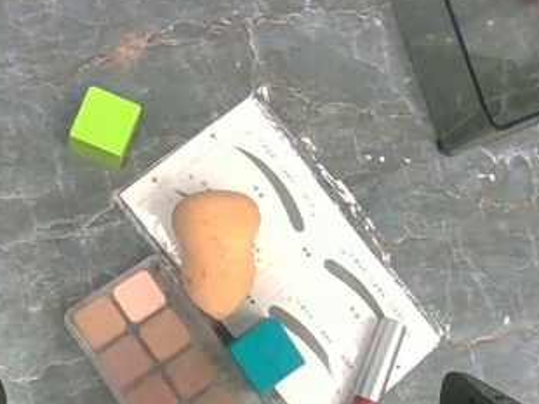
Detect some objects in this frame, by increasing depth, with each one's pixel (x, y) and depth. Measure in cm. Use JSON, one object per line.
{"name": "green cube", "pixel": [105, 124], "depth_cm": 32.5}
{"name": "teal cube", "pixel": [266, 354], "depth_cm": 32.9}

